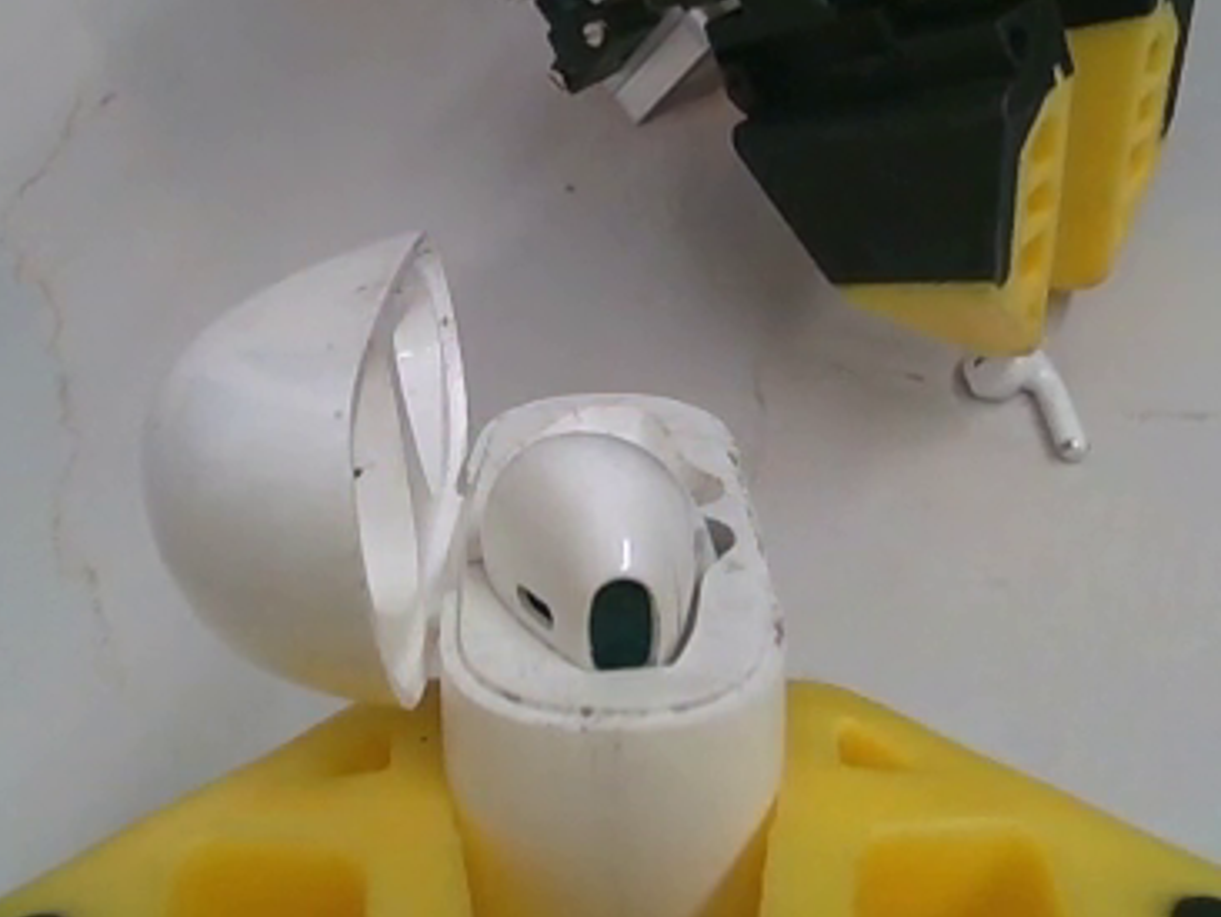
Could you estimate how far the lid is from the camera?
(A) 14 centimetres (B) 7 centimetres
B
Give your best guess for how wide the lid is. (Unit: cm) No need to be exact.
2 centimetres
